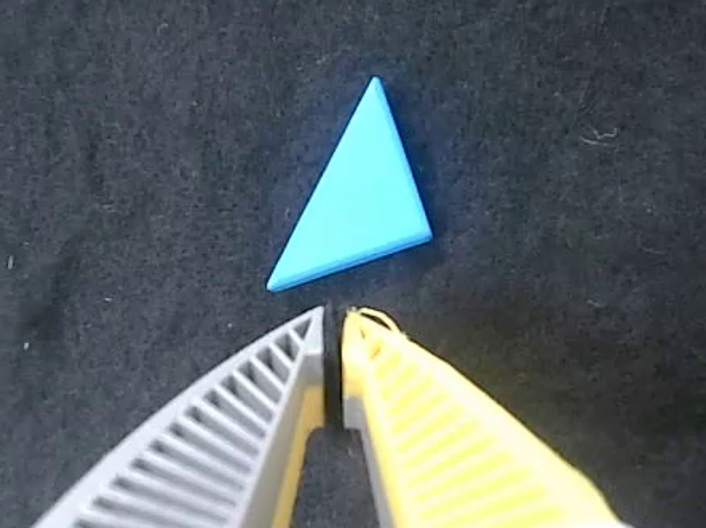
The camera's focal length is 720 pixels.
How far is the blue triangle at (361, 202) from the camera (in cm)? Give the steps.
Physical size: about 2.5 cm
Edge pixels: (317, 180), (431, 238)
Size in the image = sqrt((431 - 317)^2 + (238 - 180)^2) = 128 px
Distance = focal length * physical size / size in the image = 720 * 2.5 / 128 = 14.1 cm
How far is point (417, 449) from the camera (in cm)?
9.7
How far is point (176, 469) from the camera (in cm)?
9.0
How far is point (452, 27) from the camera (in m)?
0.150
